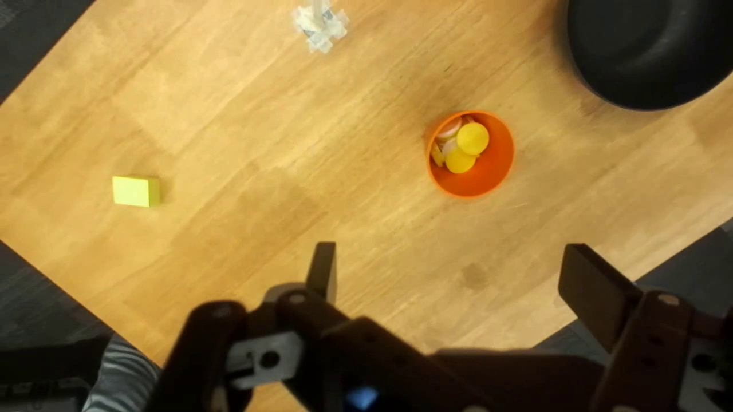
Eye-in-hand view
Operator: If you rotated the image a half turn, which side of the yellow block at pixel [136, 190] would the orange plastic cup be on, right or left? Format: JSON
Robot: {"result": "left"}
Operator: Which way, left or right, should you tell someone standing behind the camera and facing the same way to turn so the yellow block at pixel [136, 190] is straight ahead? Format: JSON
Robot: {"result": "left"}
